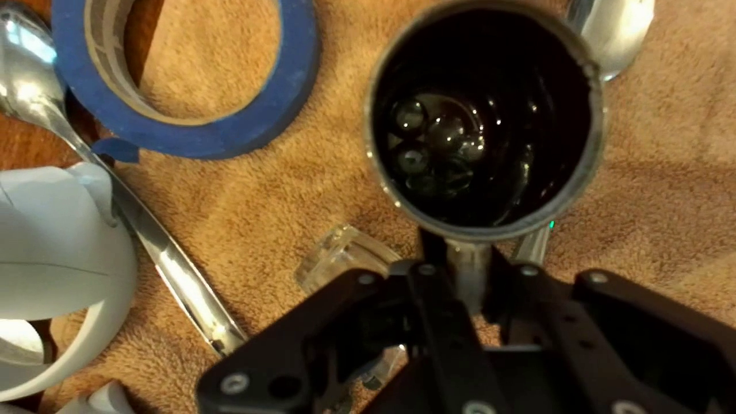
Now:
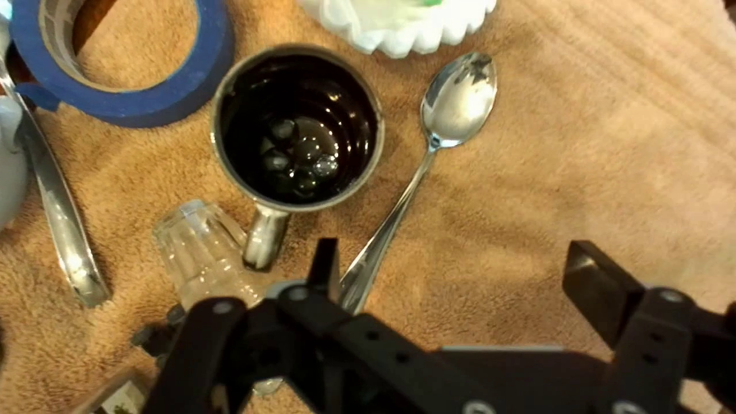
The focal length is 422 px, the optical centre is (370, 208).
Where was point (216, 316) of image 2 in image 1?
on the gripper
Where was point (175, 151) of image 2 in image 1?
[286, 174]
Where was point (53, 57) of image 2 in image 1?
[122, 98]
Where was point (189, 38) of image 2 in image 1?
[262, 29]
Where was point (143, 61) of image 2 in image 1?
[218, 74]
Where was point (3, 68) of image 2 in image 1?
[68, 127]
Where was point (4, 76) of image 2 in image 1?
[72, 135]
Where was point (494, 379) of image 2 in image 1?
on the gripper
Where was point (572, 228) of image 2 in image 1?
out of view
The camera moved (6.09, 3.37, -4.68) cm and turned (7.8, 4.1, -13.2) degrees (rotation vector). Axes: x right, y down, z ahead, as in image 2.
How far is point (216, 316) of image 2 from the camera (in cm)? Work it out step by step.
Match in image 1: it moves with the camera, so can't triangulate
Estimated depth ≈ 10.4 cm
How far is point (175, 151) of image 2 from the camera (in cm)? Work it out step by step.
Match in image 1: (286, 174)
Lens distortion: small
Corrected for the turn = (286, 174) rotated by (-7.8, -4.1, 13.2) degrees = (258, 209)
Disparity in x = 258 - 175 = 83 px
Pixels from centre = 258 - 370 = -112 px
Depth = (focal length · move right - pixels from centre · move ahead) / disparity = (422 · 6.09 - (-112) · (-4.68)) / 83 = (2569.98 - 524.16) / 83 = 2045.82 / 83 = 24.6 cm
